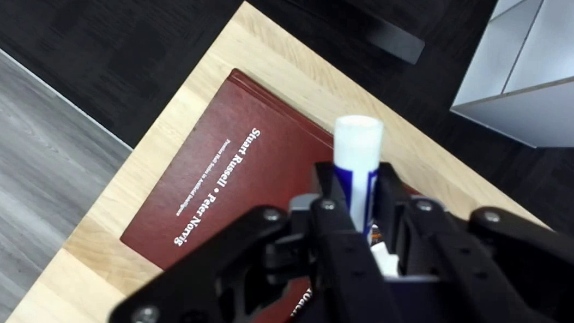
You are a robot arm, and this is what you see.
As for the spot at pixel (12,121) and the spot at pixel (559,85), the farther away is the spot at pixel (12,121).
The spot at pixel (376,190) appears at a camera distance of 16.3 cm.
From where the picture was taken, the spot at pixel (182,96) is about 41.4 cm away.
Straight-line distance, the spot at pixel (373,128) to the spot at pixel (284,303): 27.4 cm.
Between the spot at pixel (391,93) and the spot at pixel (373,128), the one that lies farther from the camera is the spot at pixel (391,93).
